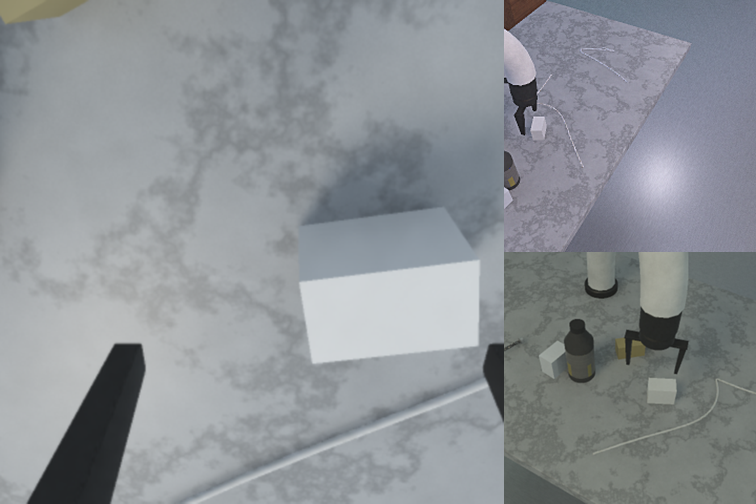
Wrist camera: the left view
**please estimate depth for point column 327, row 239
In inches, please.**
It's roughly 7.4 in from the lens.

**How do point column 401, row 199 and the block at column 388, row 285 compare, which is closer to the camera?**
The nearer one is the block at column 388, row 285.

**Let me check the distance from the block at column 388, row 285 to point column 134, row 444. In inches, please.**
Roughly 6.5 in.

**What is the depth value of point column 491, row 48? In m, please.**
It's roughly 0.169 m from the lens.

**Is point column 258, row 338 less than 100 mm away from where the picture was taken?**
No

